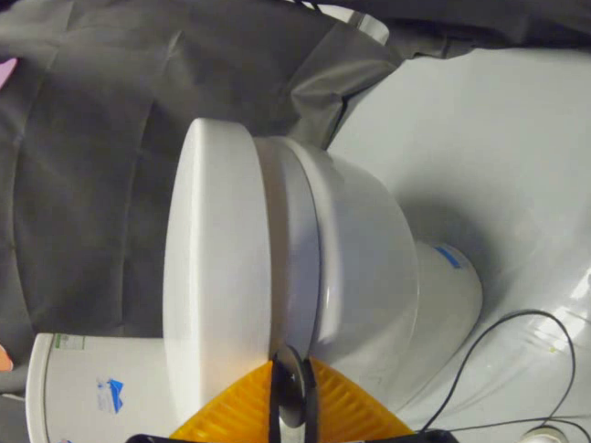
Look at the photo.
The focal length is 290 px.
depth at the surface at 225,93:
86 cm
white tank pixel:
85,398
